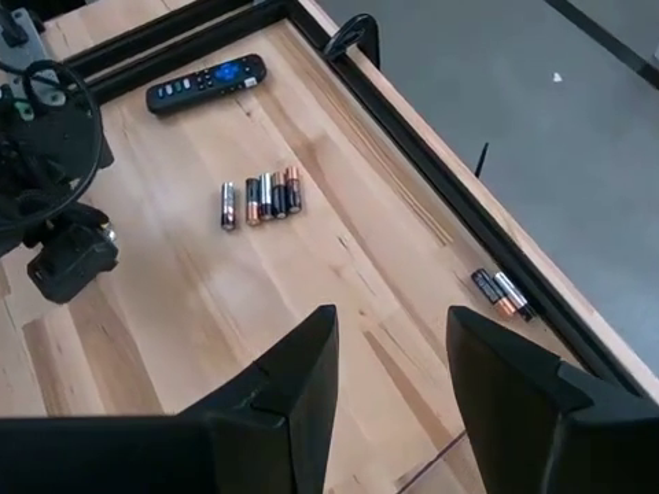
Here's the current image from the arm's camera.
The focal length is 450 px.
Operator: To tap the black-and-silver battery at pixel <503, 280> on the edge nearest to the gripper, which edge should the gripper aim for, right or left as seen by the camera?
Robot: Left.
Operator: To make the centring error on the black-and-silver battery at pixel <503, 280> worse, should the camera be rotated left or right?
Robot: Left.
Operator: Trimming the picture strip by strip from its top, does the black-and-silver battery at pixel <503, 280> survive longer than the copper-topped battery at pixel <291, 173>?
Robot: Yes.
